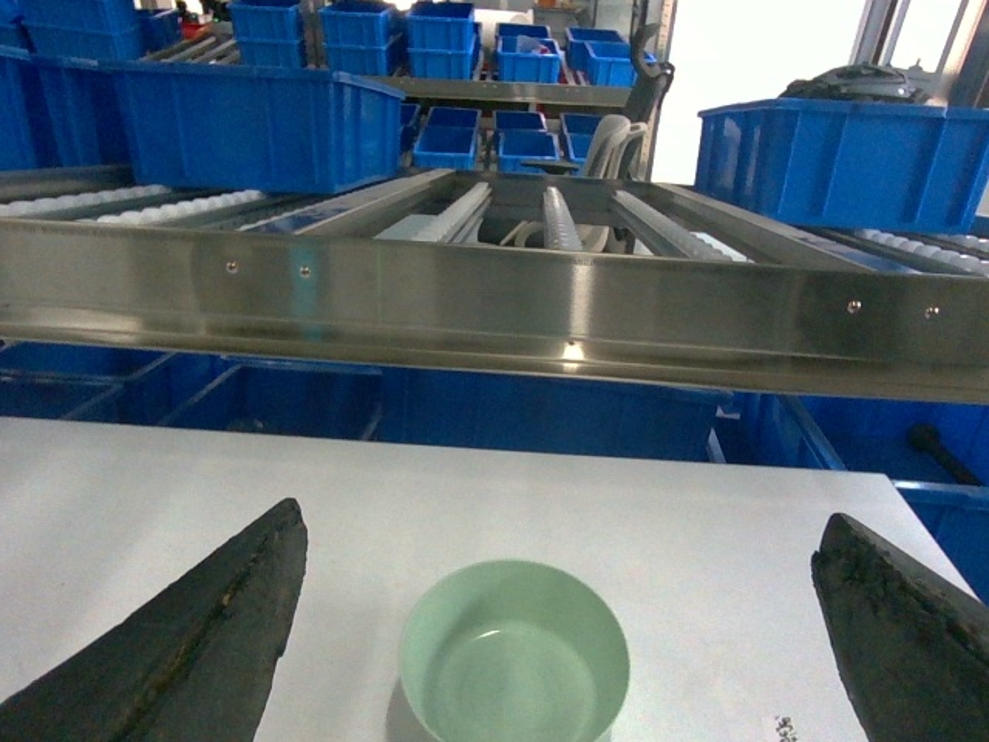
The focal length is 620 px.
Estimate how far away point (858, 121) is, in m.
0.863
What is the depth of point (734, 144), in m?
0.998
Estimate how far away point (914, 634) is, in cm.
7.8
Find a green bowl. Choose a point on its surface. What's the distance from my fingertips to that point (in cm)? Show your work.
Where the fingertips would meet: at (562, 523), depth ≈ 10.1 cm
Green bowl: at (513, 654), depth ≈ 37.1 cm
Forward = object depth − fingertip depth = 37.1 − 10.1 = 27.0 cm
Right of the fingertips ≈ -0.5 cm
Down from the fingertips ≈ 14.0 cm
Distance = √(forward² + right² + down²) = √(27.0² + (-0.5)² + 14.0²) = 30.4 cm
